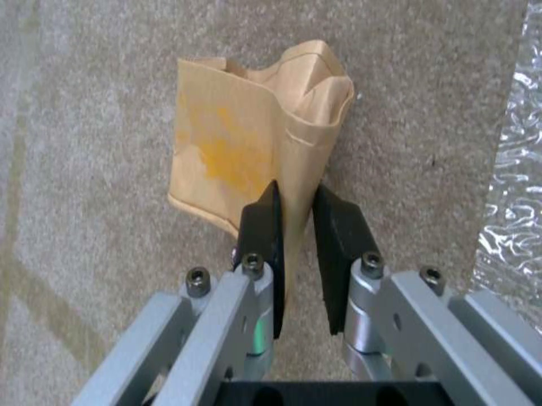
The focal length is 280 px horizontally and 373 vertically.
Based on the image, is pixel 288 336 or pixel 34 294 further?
pixel 34 294

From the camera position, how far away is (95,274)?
294 mm

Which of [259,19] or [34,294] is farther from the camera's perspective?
[34,294]

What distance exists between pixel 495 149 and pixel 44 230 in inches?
17.75

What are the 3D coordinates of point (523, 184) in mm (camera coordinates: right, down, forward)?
(128, -7, 140)

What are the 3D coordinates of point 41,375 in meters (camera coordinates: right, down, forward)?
(-0.284, 0.159, 0.338)

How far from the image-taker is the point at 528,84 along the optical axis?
140 millimetres

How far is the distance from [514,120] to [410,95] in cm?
5.1

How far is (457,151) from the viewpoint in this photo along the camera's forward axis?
153mm

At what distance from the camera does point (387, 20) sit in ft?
0.560

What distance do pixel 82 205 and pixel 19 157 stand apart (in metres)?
0.158

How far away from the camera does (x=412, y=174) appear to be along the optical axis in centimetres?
16.3

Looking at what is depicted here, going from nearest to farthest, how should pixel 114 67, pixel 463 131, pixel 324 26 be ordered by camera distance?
pixel 463 131
pixel 324 26
pixel 114 67

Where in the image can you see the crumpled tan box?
(243, 135)

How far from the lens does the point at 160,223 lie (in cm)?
25.3

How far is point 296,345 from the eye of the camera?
0.191 metres

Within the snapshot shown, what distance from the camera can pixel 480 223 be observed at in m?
0.147
